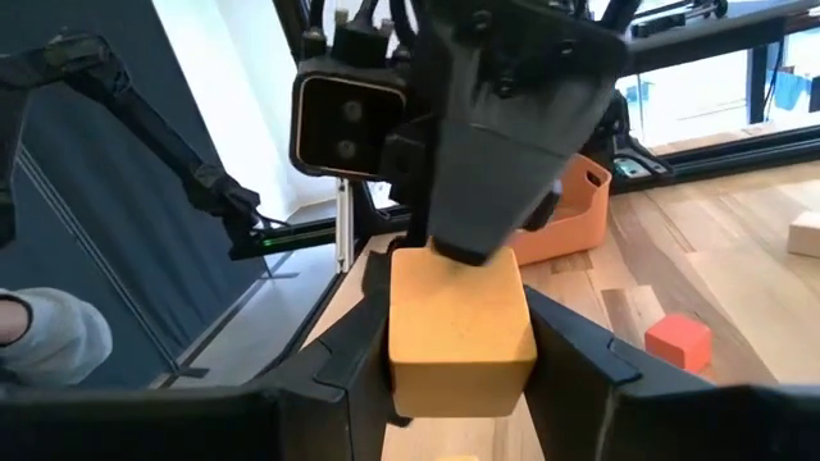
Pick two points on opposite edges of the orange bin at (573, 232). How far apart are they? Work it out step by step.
Real size ≈ 12.1 cm
Edges: (541, 260), (609, 171)
Apparent size = √((609 - 541)² + (260 - 171)²) = 112 px
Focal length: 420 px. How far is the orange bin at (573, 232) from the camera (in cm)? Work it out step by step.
Distance = focal length · real size / apparent size = 420 · 12.1 / 112 = 45.4 cm
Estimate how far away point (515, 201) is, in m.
0.087
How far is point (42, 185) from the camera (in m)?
1.618
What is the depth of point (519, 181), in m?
0.090
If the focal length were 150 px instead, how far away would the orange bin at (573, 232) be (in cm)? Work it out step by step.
Distance = focal length · real size / apparent size = 150 · 12.1 / 112 = 16.2 cm
